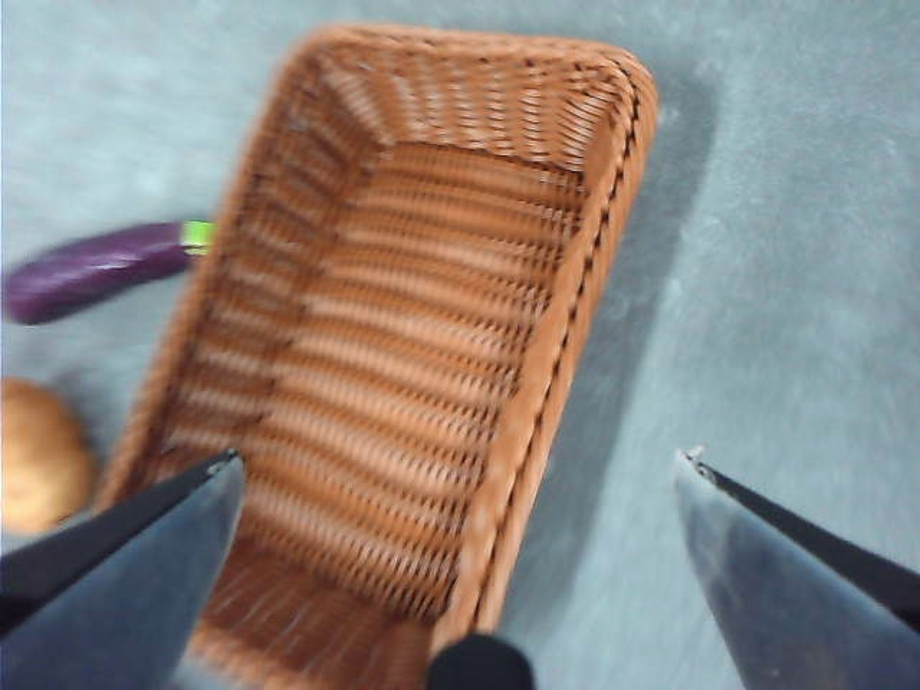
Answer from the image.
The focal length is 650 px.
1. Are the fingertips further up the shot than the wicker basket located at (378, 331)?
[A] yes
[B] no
[B] no
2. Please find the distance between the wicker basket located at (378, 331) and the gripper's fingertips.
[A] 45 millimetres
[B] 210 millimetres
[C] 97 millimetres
[B] 210 millimetres
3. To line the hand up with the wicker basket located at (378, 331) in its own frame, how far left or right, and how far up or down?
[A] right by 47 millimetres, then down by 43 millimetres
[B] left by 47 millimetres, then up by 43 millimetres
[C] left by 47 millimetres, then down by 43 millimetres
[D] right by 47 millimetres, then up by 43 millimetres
[C] left by 47 millimetres, then down by 43 millimetres
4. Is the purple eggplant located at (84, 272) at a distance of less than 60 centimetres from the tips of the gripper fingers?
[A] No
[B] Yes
[B] Yes
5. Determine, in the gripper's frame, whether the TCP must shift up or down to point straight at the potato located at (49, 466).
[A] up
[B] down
[B] down
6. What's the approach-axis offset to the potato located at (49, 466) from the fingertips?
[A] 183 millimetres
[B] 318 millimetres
[A] 183 millimetres
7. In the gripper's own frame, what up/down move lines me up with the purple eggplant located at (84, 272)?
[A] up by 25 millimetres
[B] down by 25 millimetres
[B] down by 25 millimetres
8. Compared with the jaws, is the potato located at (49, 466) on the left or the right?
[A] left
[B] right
[A] left
